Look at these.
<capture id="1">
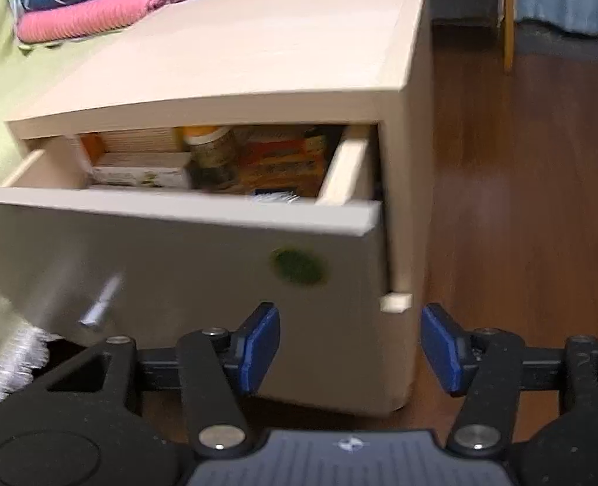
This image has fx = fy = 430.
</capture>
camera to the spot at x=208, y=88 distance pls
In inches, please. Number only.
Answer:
11.5
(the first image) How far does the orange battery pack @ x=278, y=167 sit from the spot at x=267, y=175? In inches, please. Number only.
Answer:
0.5
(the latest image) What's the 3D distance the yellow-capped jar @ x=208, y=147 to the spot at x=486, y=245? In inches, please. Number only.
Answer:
23.4
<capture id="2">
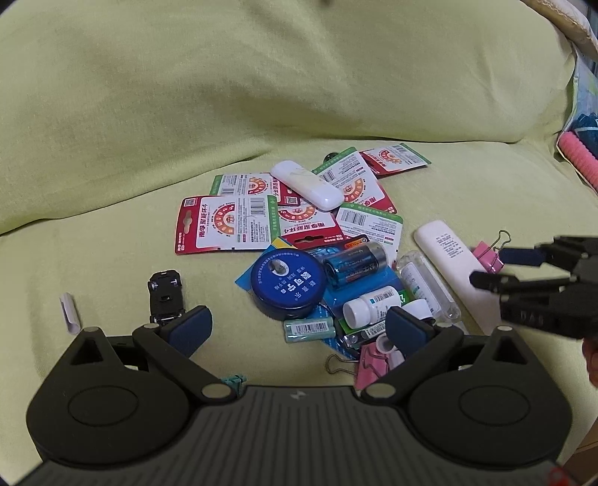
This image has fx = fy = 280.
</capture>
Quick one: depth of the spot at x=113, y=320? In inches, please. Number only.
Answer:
9.0
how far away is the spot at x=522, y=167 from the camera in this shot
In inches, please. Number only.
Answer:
20.0
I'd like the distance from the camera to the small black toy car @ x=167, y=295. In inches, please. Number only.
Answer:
9.0
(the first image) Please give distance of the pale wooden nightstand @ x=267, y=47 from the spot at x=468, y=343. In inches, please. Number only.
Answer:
12.1
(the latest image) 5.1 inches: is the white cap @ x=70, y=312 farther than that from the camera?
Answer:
yes
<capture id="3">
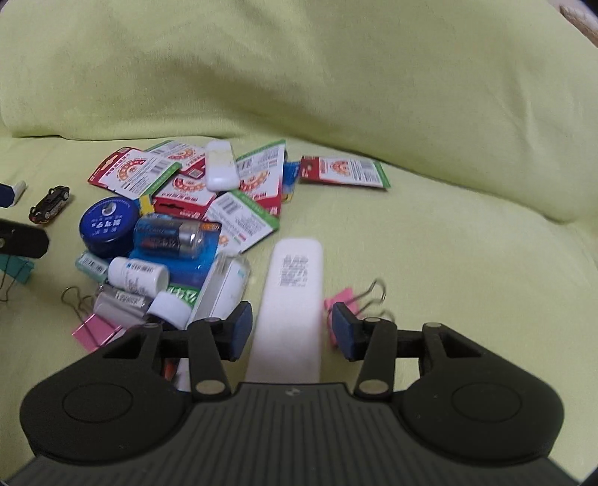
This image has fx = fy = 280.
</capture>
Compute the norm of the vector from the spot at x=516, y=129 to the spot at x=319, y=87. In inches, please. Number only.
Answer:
12.4
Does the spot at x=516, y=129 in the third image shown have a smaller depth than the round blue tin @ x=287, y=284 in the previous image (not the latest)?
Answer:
no
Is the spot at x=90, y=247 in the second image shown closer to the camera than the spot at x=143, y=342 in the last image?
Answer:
no
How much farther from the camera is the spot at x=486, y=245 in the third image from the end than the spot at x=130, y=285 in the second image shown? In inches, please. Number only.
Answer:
20.8
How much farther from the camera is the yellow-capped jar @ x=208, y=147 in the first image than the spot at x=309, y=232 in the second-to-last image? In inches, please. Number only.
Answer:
3.3
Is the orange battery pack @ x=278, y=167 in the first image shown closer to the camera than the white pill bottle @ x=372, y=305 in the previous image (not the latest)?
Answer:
no
